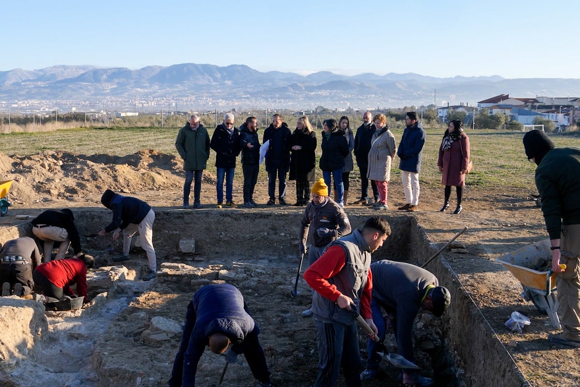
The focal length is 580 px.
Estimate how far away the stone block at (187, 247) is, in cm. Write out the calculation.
Endpoints: (178, 246), (195, 246)
Real size: about 30.7 cm
Apparent size = 195 - 178 = 17 px
Distance from the camera = focal length * real size / apparent size = 580 * 30.7 / 17 = 1047.4 cm
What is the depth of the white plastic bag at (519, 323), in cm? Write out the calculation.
Endpoints: (511, 312), (529, 325)
Real size: about 19.3 cm
Apparent size = sqrt((529 - 511)^2 + (325 - 312)^2) = 22 px
Distance from the camera = focal length * real size / apparent size = 580 * 19.3 / 22 = 508.8 cm
